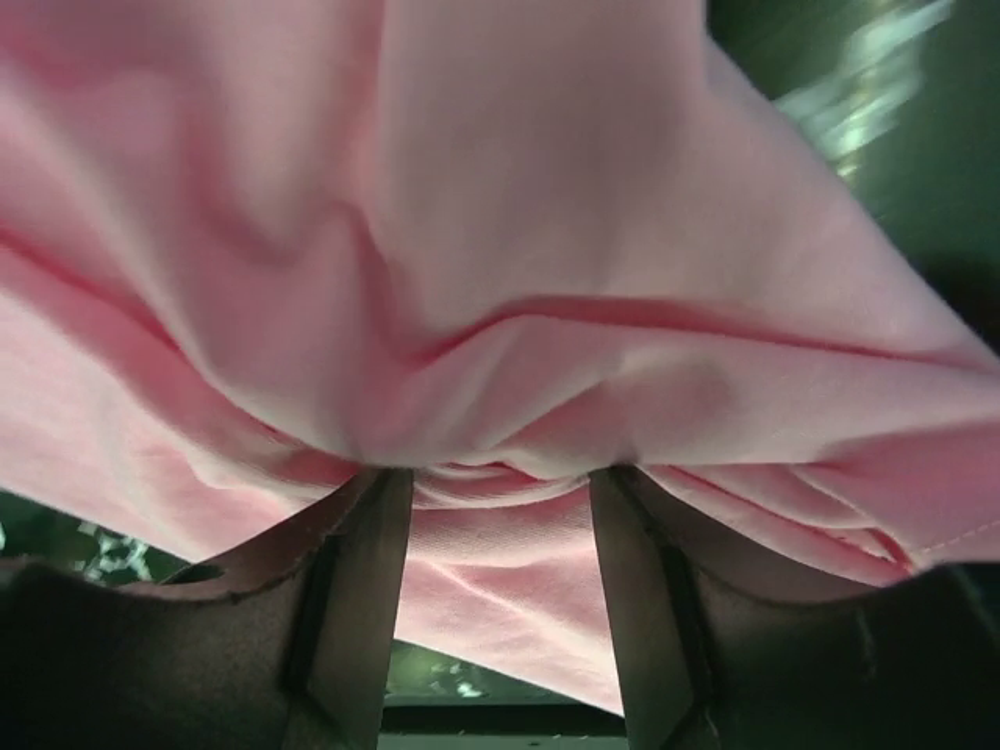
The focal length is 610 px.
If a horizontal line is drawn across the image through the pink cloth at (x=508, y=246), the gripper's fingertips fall below it.
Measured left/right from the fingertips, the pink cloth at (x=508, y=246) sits 0.002 metres to the right.
